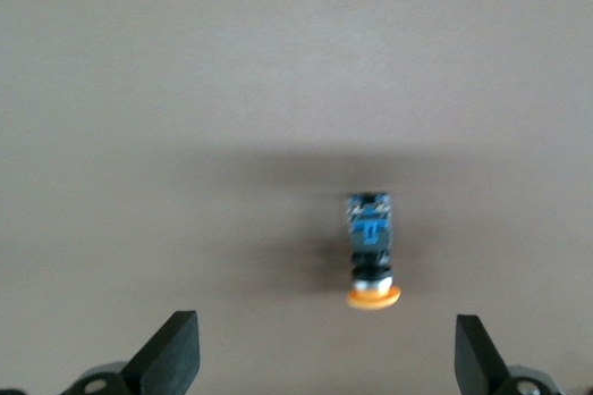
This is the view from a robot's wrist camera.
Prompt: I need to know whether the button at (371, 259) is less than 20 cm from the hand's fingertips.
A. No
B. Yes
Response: B. Yes

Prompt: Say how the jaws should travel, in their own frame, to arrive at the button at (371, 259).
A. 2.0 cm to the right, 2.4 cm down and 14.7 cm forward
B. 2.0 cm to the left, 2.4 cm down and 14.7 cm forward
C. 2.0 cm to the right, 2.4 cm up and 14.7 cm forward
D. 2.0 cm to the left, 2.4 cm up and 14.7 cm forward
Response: A. 2.0 cm to the right, 2.4 cm down and 14.7 cm forward

